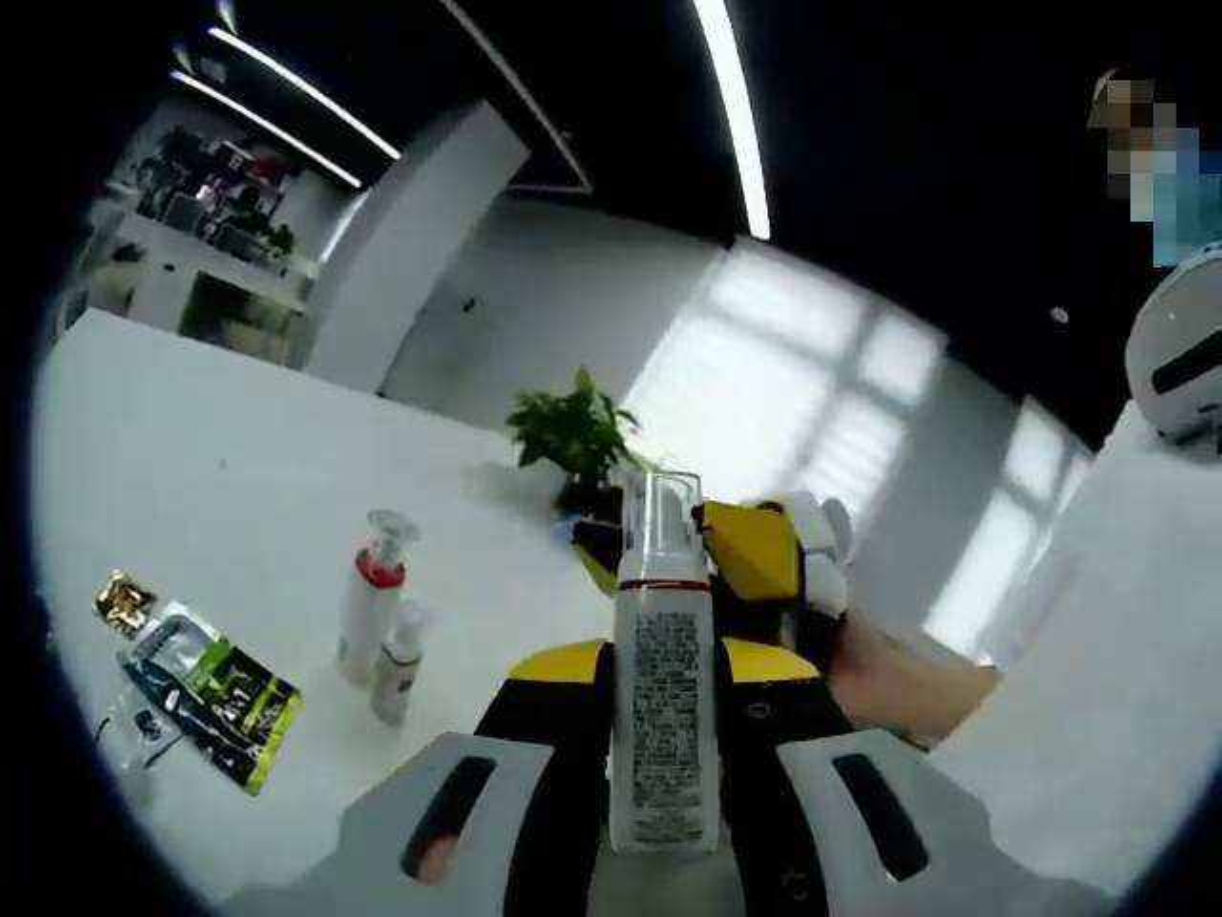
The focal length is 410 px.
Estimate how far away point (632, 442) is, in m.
2.507
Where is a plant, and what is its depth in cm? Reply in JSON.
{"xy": [575, 428], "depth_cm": 109.0}
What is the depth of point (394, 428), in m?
0.914
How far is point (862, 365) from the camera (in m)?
2.180
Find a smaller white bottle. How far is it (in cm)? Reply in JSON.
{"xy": [401, 654], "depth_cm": 23.4}
